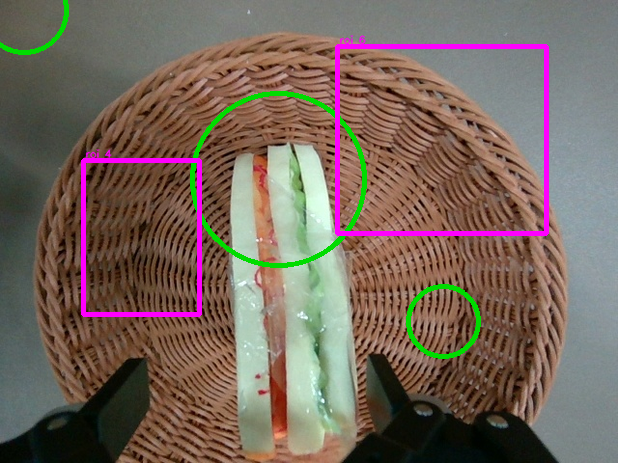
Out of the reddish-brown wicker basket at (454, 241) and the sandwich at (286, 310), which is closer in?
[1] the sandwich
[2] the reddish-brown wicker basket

[1] the sandwich

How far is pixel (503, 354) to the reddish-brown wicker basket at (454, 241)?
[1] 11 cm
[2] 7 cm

[2] 7 cm

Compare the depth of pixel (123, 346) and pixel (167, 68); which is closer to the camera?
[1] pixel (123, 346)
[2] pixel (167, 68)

[2] pixel (167, 68)

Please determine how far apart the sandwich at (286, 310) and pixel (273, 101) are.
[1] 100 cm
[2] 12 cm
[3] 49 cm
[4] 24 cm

[2] 12 cm

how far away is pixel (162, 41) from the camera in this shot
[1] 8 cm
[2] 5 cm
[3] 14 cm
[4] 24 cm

[4] 24 cm

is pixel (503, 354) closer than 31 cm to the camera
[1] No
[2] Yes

[2] Yes

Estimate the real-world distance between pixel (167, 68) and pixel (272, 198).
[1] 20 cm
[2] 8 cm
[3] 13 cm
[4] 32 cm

[2] 8 cm

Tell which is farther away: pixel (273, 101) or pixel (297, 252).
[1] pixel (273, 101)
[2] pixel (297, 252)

[1] pixel (273, 101)

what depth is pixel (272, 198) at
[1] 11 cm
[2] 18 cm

[2] 18 cm

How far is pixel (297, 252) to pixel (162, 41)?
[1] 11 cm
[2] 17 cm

[2] 17 cm

